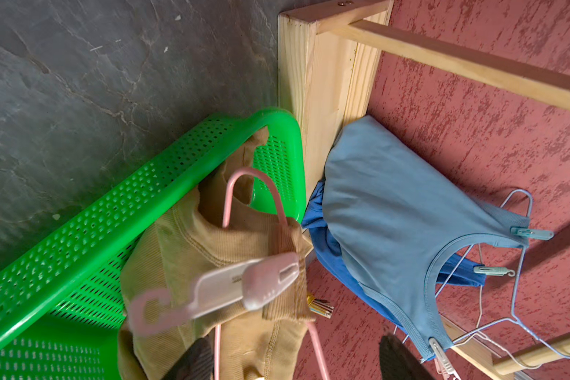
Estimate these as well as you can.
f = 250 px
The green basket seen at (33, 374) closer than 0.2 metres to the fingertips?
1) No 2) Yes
1

